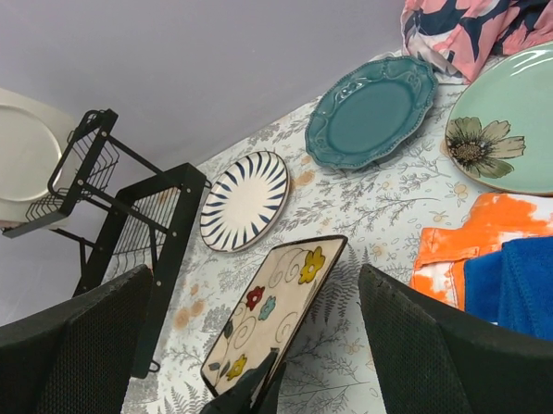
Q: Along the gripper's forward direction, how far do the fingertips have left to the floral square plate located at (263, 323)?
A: ~10.1cm
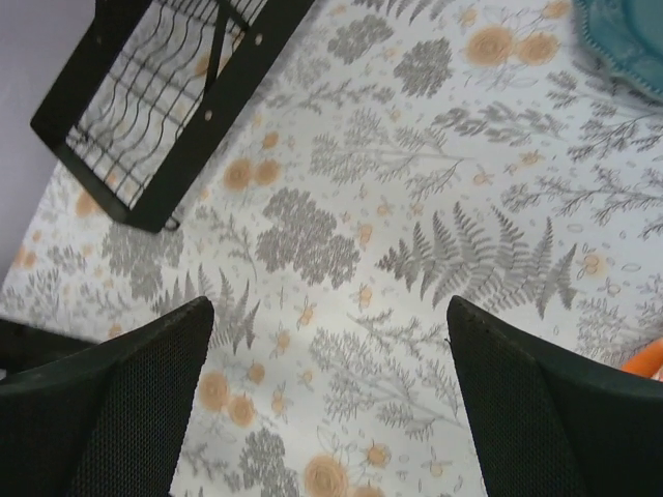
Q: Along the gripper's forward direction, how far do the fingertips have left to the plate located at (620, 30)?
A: ~24.7cm
